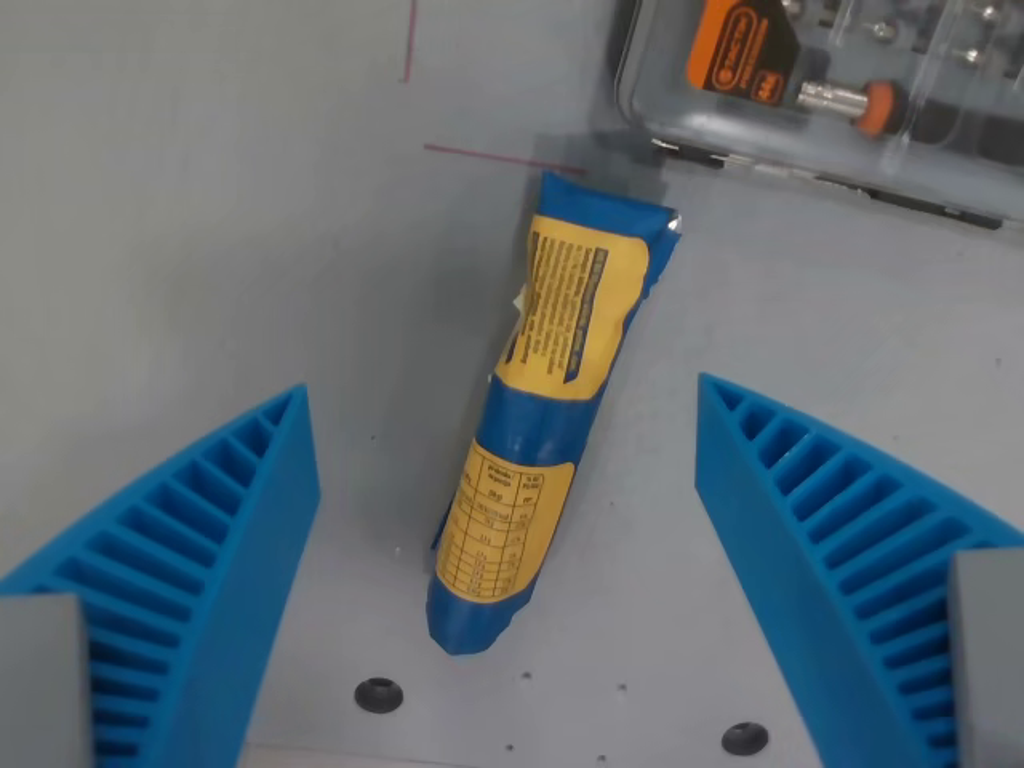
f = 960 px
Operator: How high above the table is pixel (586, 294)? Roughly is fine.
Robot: 1 in
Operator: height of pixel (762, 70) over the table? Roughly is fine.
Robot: 1 in
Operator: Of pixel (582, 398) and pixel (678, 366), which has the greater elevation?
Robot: pixel (582, 398)
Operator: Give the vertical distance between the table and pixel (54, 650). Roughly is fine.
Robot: 8 in
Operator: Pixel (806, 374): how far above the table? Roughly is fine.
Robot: 0 in
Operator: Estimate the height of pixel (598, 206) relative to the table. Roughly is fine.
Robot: 1 in
